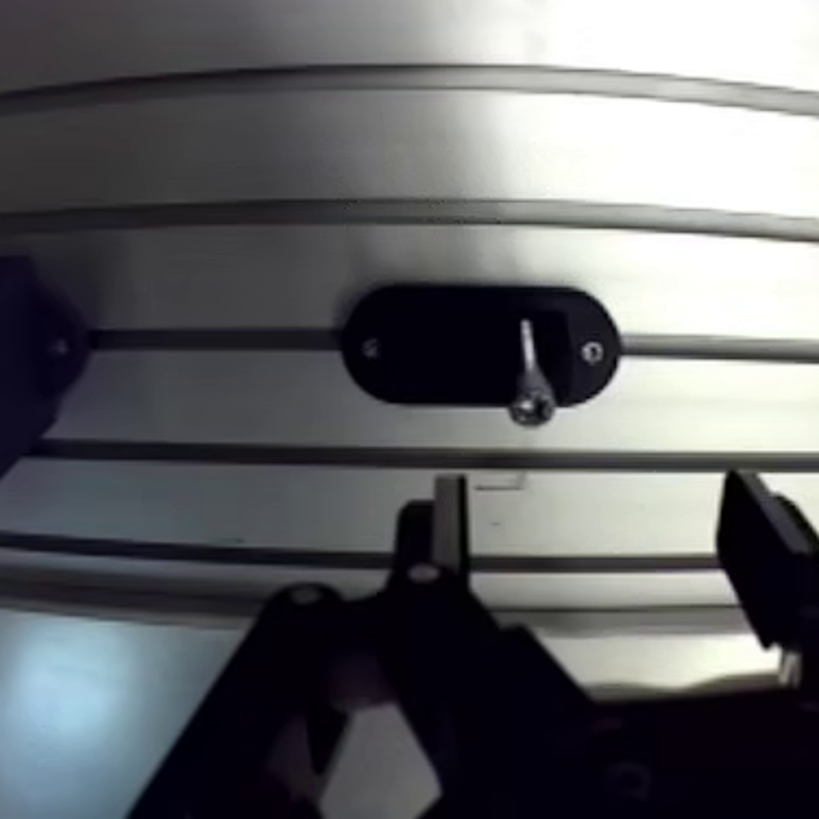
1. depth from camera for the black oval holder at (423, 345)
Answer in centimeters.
About 30.8 centimeters.
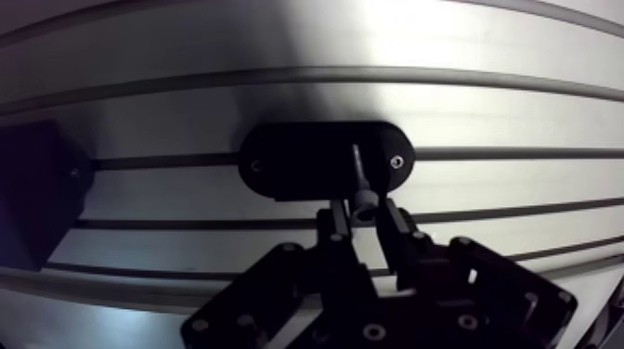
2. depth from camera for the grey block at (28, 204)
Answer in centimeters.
About 16.9 centimeters.
